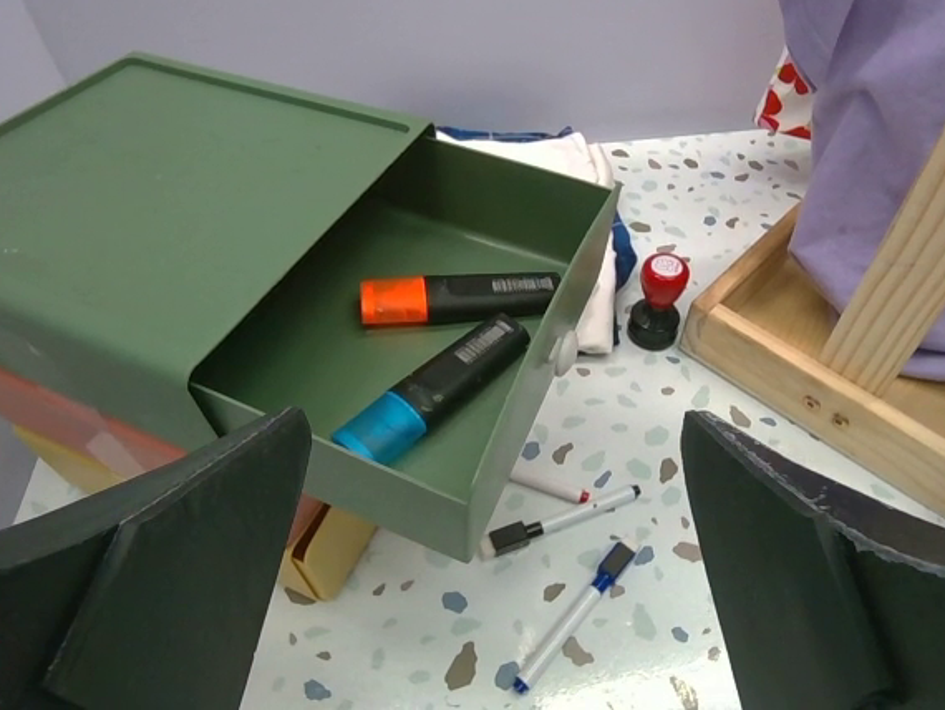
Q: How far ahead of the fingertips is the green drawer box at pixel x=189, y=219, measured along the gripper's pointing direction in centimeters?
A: 14.0
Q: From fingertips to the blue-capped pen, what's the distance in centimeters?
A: 28.3
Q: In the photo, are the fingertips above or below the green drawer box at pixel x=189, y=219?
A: below
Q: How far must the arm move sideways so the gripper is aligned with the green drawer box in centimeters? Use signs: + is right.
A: -14.0
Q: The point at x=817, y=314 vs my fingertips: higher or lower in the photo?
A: higher
